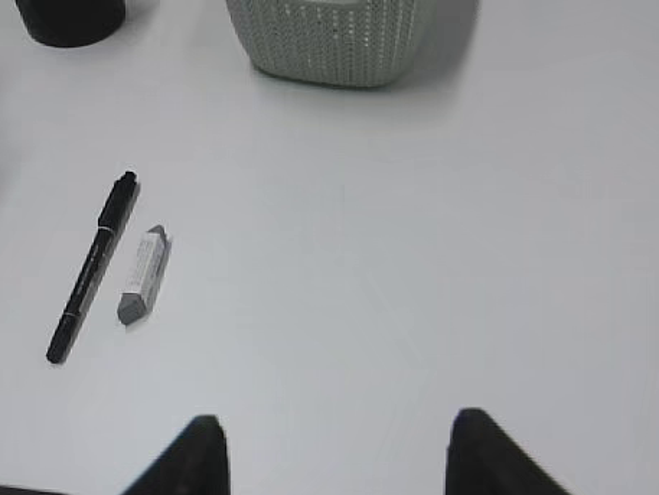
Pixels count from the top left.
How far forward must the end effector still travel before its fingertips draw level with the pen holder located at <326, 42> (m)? about 0.406 metres
